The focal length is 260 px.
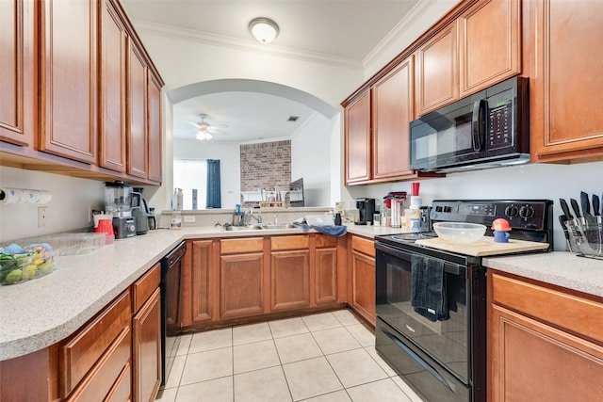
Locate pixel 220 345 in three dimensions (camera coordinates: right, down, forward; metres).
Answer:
(-0.63, 1.14, 2.03)

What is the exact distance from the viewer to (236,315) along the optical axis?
7.55 ft

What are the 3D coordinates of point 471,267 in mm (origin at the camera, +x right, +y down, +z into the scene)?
(779, 306, 1187)

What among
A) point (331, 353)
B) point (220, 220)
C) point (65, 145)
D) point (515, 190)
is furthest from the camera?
point (220, 220)

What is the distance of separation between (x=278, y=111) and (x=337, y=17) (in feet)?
8.12

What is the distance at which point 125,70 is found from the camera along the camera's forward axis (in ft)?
5.59

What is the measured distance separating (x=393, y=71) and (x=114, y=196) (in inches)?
97.8

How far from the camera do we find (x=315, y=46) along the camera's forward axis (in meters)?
2.84

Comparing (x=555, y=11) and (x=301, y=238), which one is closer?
(x=555, y=11)

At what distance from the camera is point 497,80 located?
4.57ft

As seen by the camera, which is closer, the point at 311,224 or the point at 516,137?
the point at 516,137

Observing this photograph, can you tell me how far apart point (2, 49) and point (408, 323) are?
2.14 metres

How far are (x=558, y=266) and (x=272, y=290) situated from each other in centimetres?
197

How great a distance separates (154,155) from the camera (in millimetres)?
2330

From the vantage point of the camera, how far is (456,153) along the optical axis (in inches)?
63.9

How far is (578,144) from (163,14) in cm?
310

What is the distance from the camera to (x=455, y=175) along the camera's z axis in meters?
2.03

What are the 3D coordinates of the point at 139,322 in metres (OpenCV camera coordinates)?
(-0.70, 0.52, 1.12)

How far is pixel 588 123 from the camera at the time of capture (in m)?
1.08

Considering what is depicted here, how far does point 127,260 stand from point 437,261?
1505 millimetres

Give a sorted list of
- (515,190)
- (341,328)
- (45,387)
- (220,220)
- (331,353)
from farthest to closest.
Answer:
(220,220)
(341,328)
(331,353)
(515,190)
(45,387)

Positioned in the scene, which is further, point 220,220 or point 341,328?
point 220,220

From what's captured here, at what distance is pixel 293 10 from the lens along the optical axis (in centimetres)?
229
